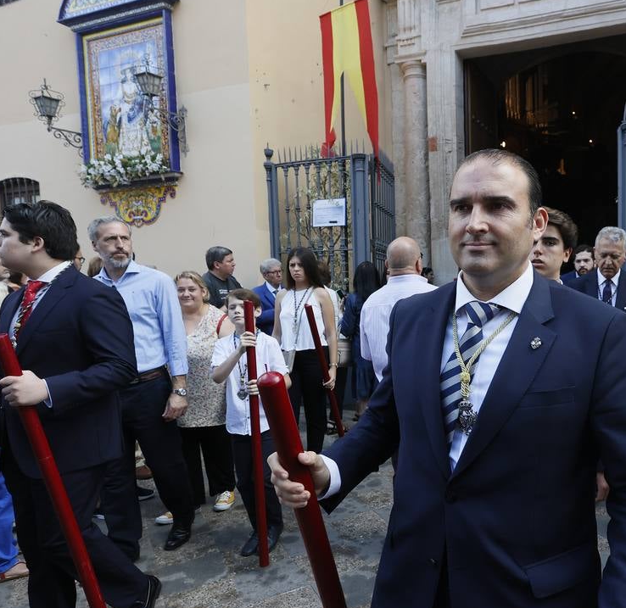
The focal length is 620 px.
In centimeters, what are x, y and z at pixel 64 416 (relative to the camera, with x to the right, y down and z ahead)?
(-105, 48, 262)

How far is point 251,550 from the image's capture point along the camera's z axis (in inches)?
145

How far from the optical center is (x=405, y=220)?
1101 cm

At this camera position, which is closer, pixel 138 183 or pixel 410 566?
pixel 410 566

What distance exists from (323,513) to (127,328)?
2141mm

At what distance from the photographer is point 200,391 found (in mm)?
4253

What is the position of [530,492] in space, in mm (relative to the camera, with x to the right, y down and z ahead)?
(477, 413, 1346)

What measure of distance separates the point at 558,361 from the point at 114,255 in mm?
2919

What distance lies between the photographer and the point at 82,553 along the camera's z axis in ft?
8.11

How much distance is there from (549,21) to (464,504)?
10.1m

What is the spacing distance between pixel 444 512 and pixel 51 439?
1.83 meters

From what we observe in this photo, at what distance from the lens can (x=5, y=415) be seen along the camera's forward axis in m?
2.66

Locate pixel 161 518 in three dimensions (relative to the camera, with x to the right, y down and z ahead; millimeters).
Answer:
(-1048, 1486, 4255)

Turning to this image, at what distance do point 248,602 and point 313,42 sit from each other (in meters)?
8.66

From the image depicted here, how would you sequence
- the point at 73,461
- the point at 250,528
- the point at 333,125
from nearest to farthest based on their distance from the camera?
the point at 73,461 → the point at 250,528 → the point at 333,125

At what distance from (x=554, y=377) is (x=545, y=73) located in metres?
16.1

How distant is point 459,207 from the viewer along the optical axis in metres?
1.51

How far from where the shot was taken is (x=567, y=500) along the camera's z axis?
1.37 metres

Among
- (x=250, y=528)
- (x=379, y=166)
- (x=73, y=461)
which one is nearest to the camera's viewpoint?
(x=73, y=461)

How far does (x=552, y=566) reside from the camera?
136 centimetres

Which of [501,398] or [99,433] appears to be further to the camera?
[99,433]

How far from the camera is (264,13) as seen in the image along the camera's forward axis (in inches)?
343
